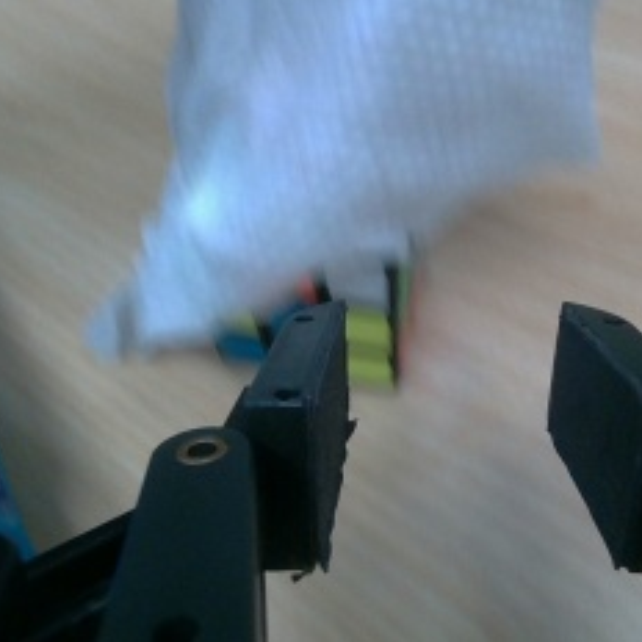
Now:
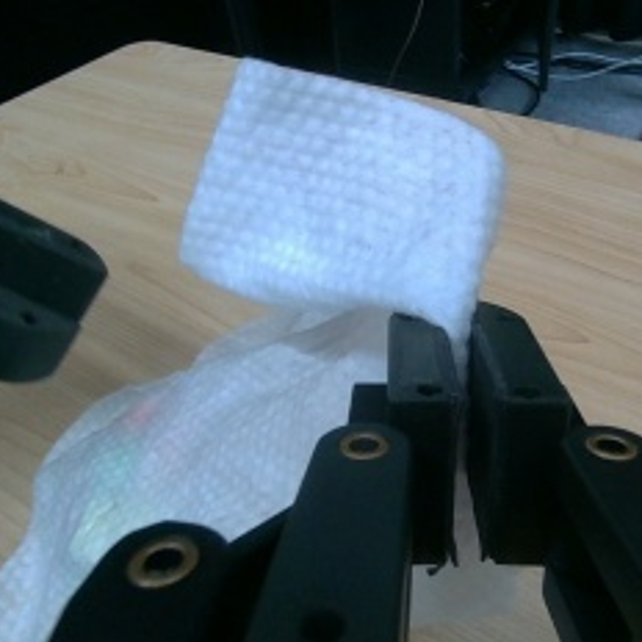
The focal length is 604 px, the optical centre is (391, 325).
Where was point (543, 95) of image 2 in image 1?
out of view
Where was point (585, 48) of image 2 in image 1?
out of view
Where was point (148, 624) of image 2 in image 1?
on the gripper
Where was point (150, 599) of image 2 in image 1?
on the gripper
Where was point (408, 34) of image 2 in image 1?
out of view
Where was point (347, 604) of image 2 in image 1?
on the gripper
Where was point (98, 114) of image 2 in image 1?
out of view
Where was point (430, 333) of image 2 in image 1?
on the gripper
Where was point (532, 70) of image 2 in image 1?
out of view
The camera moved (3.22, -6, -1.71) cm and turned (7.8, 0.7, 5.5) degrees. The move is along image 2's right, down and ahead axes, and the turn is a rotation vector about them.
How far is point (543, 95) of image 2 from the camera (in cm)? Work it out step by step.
In image 1: out of view, so can't triangulate
Estimated depth ≈ 170.8 cm
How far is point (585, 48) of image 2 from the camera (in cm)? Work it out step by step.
In image 1: out of view, so can't triangulate
Estimated depth ≈ 192.7 cm
